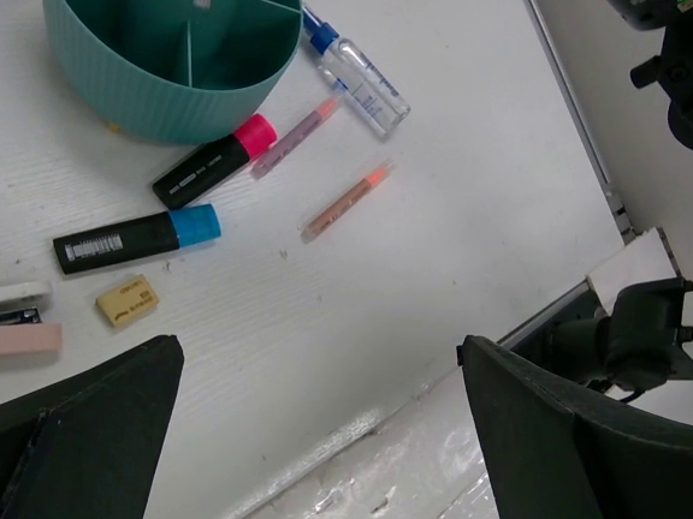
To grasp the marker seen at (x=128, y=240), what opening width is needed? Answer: 1.0 in.
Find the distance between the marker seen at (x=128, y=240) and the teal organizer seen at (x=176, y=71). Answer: 4.3 in.
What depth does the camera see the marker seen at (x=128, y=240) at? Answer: 12.0 in.
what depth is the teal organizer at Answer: 11.1 in.
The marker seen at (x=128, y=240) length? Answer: 4.0 in.
